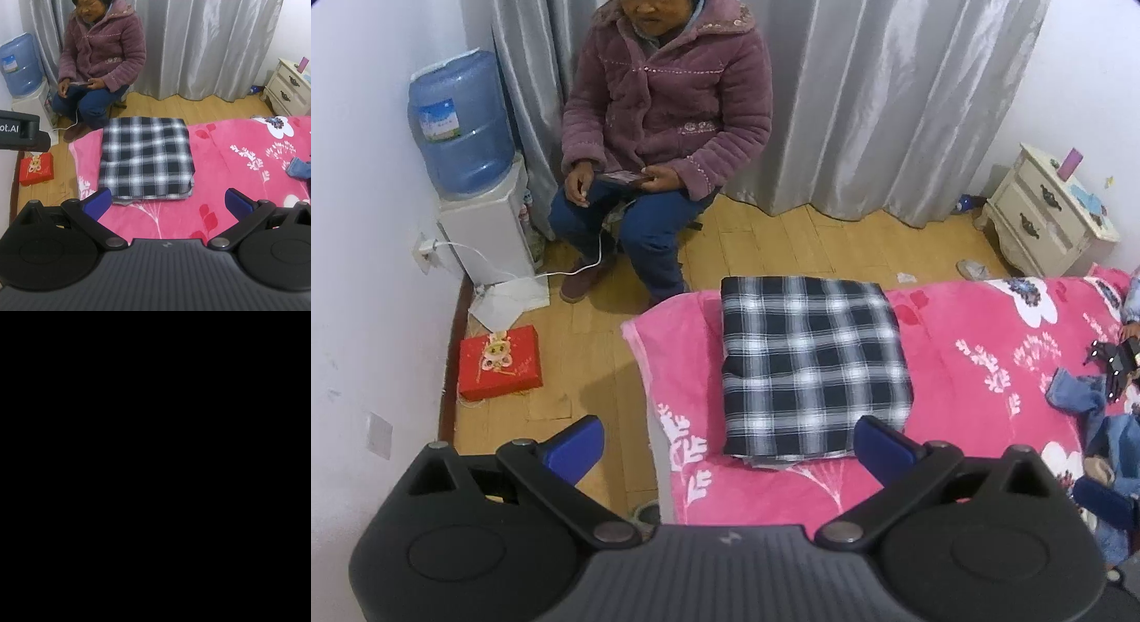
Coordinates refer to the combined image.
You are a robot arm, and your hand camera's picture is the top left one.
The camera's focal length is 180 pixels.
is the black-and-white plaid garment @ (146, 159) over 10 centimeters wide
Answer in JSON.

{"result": true}

